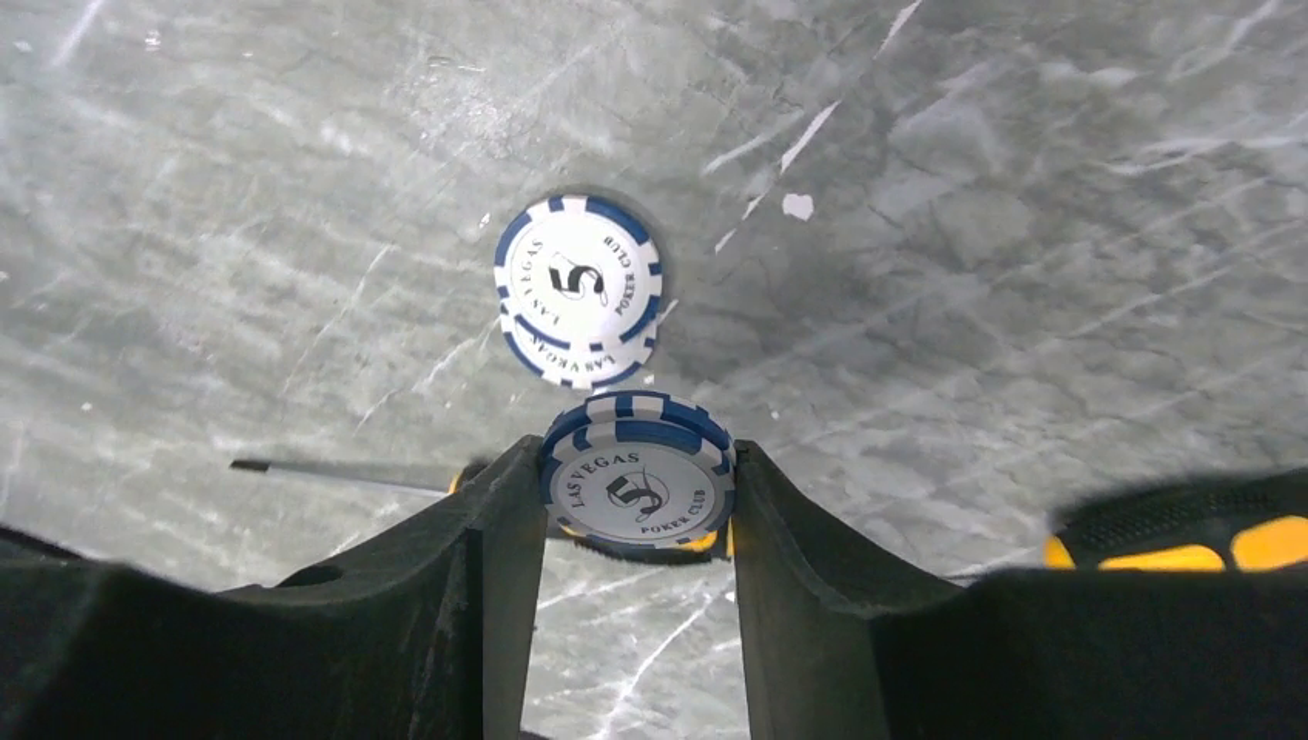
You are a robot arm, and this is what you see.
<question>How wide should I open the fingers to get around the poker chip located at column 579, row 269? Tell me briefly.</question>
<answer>I'd say 39 millimetres.</answer>
